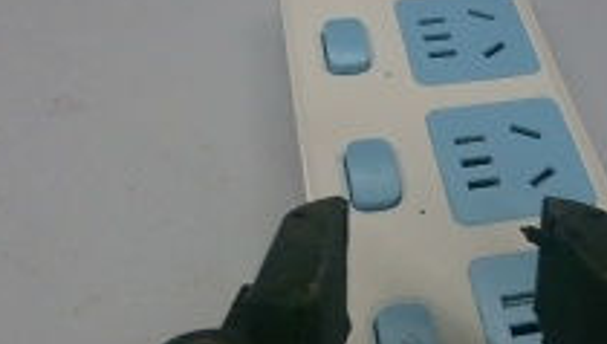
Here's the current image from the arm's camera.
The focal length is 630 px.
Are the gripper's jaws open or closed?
The gripper's jaws are open.
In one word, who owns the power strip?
Unknown
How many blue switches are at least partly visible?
Three blue switches are at least partly visible.
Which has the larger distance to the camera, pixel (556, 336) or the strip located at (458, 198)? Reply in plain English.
In terms of distance to the camera, between pixel (556, 336) and the strip located at (458, 198) the larger belongs to the strip located at (458, 198).
